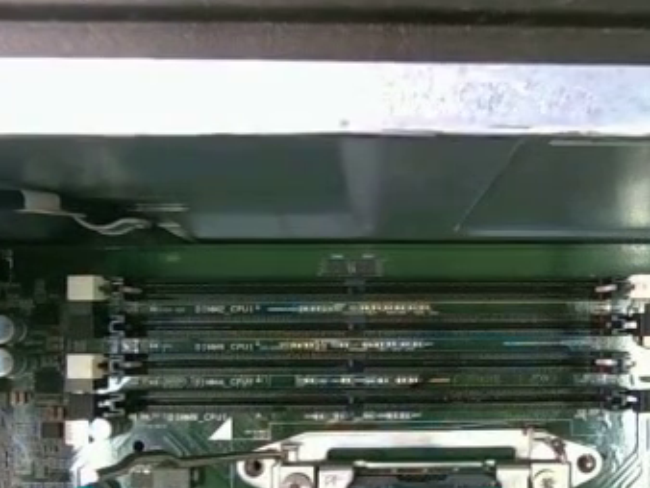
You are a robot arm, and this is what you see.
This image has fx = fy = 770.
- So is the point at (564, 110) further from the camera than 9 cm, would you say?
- no
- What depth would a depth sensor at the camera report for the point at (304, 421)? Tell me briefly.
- 21.3 cm, roughly.
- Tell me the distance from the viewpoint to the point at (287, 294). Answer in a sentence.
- It's about 21.7 cm away.
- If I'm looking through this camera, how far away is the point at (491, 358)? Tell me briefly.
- 21.1 cm from the camera.
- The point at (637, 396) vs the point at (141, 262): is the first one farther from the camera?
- no
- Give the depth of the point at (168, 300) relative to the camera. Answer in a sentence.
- It's about 21.8 cm away.
